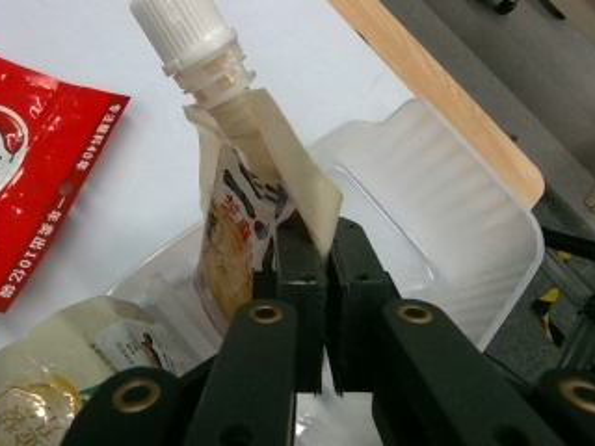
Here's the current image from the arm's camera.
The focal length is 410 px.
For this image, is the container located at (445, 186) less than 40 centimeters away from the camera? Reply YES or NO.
YES.
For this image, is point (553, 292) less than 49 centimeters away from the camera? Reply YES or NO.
NO.
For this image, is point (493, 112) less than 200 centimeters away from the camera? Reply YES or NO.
YES.
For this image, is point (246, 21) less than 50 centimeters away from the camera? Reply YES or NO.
YES.
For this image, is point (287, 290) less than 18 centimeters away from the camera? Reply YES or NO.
YES.
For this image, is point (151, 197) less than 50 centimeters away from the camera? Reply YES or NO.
YES.
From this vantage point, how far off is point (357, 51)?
38.7 centimeters.
